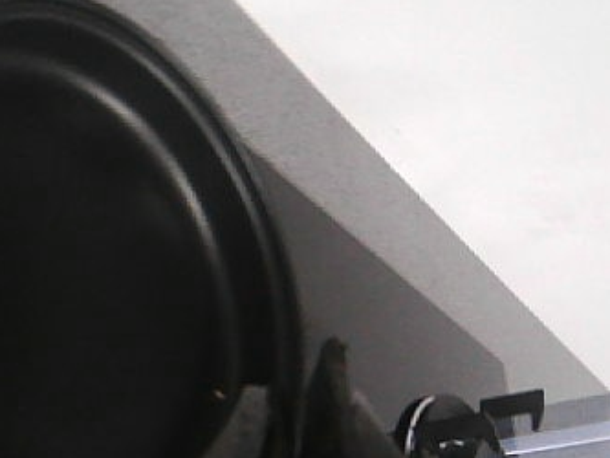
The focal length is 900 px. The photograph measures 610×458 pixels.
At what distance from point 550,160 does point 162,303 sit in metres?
0.478

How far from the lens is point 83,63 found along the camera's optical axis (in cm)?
28.2

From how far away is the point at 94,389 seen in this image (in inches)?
10.21

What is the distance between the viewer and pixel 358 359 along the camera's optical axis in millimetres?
562

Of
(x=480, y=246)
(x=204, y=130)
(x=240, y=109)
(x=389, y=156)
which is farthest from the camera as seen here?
(x=480, y=246)

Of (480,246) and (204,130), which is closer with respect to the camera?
(204,130)

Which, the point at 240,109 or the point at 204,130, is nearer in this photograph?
the point at 204,130

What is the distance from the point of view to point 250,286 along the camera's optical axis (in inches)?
12.63

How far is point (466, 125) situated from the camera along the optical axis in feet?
2.173

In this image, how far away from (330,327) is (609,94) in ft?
0.866

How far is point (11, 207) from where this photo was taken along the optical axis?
25.3 centimetres

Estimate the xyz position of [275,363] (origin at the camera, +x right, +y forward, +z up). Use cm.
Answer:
(-1.0, 30.9, -4.7)

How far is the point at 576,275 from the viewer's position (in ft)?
2.923

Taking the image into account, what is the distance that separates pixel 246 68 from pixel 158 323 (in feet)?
0.888

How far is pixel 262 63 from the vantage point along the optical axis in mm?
555

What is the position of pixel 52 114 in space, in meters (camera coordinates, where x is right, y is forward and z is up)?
(-0.077, 0.275, 0.035)

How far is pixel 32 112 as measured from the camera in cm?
26.9

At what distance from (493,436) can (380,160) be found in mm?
222

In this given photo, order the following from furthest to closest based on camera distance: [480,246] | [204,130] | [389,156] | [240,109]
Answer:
[480,246], [389,156], [240,109], [204,130]

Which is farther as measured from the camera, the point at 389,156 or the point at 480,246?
the point at 480,246

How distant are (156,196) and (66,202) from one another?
4.0cm

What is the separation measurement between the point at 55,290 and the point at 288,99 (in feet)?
1.105

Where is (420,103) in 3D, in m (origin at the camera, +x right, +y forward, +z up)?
(0.082, 0.638, 0.089)
